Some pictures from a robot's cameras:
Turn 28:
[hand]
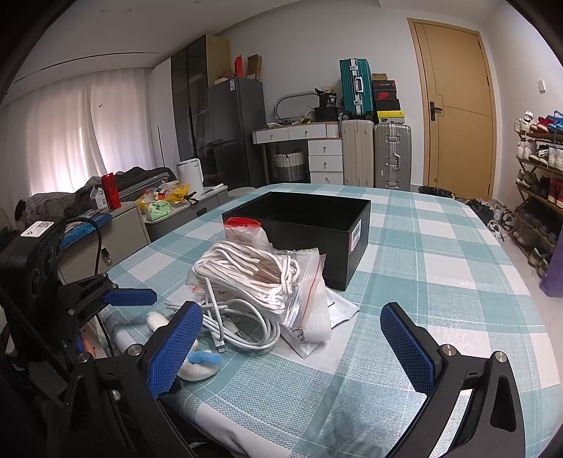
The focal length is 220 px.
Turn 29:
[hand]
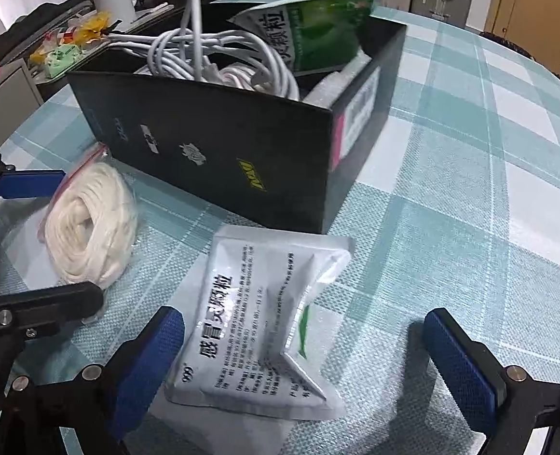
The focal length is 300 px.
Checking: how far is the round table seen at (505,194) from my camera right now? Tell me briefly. The camera is 5.8 inches from the round table seen at (505,194).
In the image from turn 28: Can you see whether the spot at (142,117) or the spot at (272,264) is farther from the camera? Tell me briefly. The spot at (142,117) is the more distant one.
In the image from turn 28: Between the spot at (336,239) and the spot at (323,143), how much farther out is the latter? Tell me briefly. Something like 66.3 inches.
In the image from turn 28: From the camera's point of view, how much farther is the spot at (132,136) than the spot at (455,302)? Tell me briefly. Estimated 88.8 inches.
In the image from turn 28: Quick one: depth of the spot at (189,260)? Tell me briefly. Maybe 12.7 inches.
